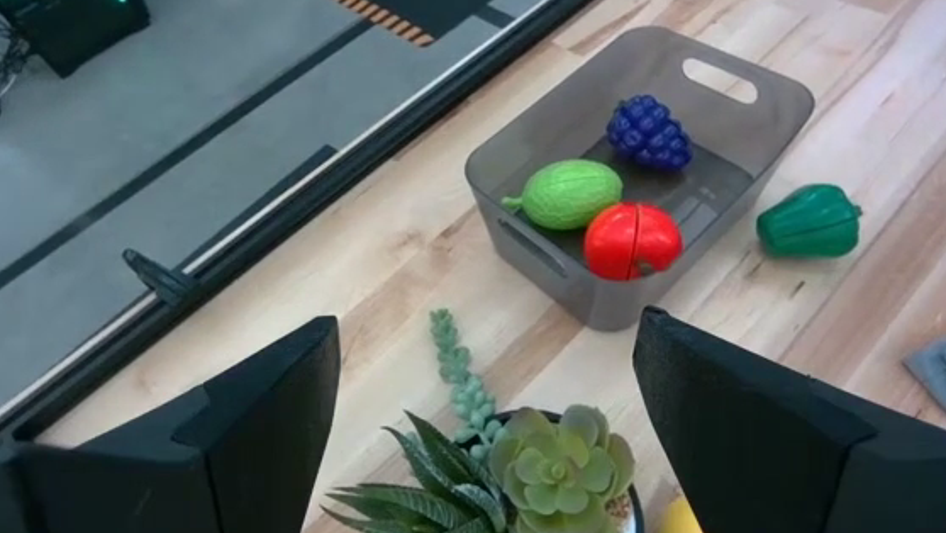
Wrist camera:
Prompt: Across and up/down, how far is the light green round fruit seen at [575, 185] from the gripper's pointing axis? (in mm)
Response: Right: 86 millimetres, then down: 36 millimetres.

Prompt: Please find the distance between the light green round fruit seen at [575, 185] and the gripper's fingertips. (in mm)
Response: Roughly 283 millimetres.

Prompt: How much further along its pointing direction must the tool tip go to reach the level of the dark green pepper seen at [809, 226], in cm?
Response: Roughly 22.4 centimetres.

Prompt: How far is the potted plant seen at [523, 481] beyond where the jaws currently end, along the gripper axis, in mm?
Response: Roughly 99 millimetres.

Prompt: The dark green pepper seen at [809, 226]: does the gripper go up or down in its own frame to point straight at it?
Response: Down.

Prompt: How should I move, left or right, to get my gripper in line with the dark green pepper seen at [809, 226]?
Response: Right.

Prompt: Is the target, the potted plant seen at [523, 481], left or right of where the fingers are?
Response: Right.

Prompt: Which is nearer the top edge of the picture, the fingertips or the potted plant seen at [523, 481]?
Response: The fingertips.

